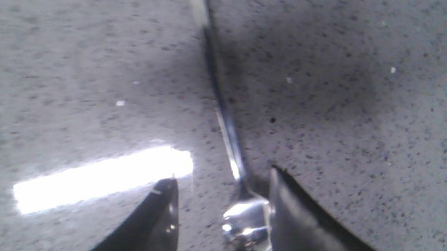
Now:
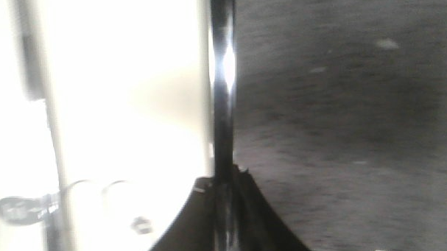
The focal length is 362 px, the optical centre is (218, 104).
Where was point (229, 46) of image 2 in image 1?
moved
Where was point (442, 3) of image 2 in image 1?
[98, 21]
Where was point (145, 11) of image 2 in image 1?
out of view
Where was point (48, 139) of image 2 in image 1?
out of view
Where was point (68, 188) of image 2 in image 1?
out of view
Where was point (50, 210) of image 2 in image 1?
out of view
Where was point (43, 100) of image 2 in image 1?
out of view
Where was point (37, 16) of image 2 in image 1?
out of view
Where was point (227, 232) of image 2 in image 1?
moved
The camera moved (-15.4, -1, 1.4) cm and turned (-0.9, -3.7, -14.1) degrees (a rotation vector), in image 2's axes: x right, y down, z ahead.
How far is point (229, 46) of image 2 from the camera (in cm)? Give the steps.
In image 1: it moved, so can't triangulate
Depth ≈ 9.7 cm
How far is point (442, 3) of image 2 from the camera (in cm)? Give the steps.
In image 1: (98, 21)
Lens distortion: small
Corrected for the turn = (98, 21) rotated by (0.9, 3.7, 14.1) degrees = (147, -7)
Parallax in x = 147 − 442 = -295 px
Pixels from centre = 147 − 218 = -71 px
Depth = (focal length × move right − pixels from centre × move ahead) ÷ parallax = (362 × (-15.4) − (-71) × 1.4) ÷ (-295) = (-5574.8 − (-99.4)) ÷ (-295) = -5475.4 ÷ (-295) = 18.6 cm
